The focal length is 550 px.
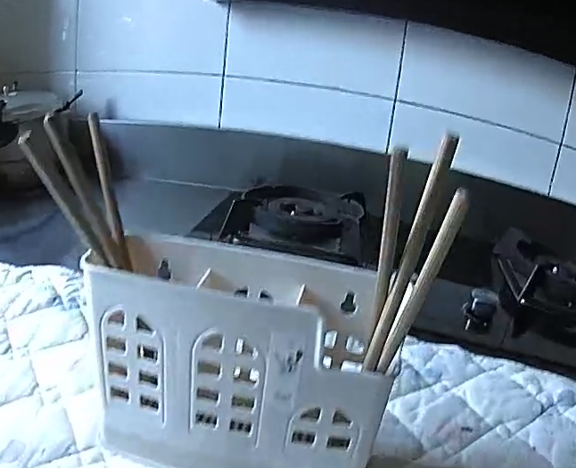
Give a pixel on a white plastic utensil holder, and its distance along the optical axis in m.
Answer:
(241, 378), 0.309 m

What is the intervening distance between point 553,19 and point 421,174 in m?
0.400

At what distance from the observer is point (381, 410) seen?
0.311 meters

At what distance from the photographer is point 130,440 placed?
345mm

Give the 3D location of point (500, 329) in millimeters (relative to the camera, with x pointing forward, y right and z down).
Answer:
(675, 279, 111)

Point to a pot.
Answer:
[17, 158]

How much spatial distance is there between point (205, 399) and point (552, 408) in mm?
354

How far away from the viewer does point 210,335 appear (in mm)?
301

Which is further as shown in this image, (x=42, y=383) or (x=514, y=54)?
(x=514, y=54)

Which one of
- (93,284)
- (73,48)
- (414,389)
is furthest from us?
(73,48)

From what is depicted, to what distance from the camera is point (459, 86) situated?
38.64 inches

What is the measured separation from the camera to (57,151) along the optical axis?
26.4 cm

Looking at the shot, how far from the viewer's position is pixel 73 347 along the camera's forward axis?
47.0 cm

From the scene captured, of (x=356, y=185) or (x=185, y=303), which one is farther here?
(x=356, y=185)

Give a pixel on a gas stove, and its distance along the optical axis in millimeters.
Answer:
(555,287), 755 millimeters

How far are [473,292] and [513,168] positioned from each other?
0.423 m

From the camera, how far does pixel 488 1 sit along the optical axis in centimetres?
86.1

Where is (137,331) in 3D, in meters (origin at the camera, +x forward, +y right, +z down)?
(0.312, -0.088, 0.056)

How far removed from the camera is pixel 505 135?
0.992m

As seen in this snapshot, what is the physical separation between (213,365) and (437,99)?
834mm
